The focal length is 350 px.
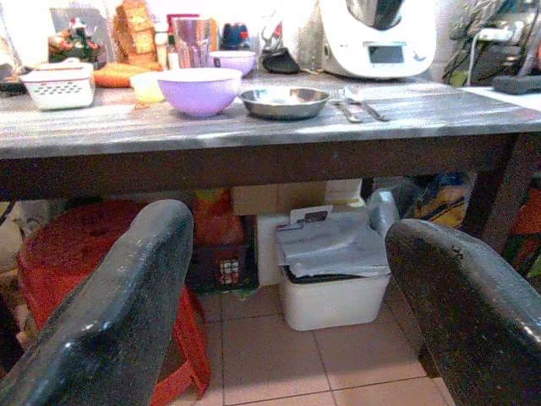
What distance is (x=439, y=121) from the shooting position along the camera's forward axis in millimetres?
542

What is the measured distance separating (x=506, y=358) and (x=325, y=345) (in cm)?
104.3

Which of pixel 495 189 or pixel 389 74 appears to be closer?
pixel 495 189

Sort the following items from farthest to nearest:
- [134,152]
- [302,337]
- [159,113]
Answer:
[302,337] > [159,113] > [134,152]

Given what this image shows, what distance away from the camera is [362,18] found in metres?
0.90

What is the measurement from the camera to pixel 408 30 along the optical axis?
89.5cm

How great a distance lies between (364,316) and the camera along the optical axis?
3.535 ft

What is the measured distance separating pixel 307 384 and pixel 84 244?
656mm

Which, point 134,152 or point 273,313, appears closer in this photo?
point 134,152

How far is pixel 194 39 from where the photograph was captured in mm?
705

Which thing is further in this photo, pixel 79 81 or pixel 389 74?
pixel 389 74

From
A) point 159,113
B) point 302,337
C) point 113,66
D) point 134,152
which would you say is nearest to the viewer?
point 134,152

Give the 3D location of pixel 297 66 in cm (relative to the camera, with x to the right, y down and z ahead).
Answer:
(6.8, -39.2, 100.7)

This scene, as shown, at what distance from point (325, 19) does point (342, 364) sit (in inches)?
36.78

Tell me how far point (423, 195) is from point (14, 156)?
3.424ft

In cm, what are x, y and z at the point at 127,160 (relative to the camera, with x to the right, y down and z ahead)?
(-20.8, -5.6, 48.2)

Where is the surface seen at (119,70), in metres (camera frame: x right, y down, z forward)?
(-0.369, -0.308, 0.812)

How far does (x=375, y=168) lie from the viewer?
55.7 centimetres

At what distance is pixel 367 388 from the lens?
899 millimetres

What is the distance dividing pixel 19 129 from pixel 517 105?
860 millimetres

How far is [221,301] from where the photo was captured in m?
1.17

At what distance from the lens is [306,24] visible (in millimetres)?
1034

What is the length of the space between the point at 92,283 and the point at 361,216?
1.10 m
